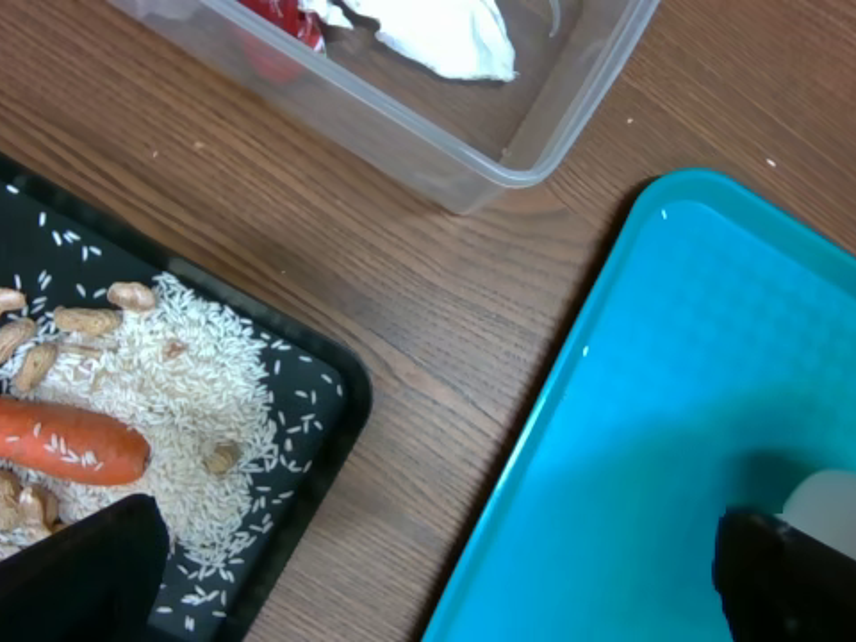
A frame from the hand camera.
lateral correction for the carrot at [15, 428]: left
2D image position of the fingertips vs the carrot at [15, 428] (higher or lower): lower
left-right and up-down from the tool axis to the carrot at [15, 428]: left 18.7 centimeters, down 8.0 centimeters
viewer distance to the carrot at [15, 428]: 25.1 centimeters
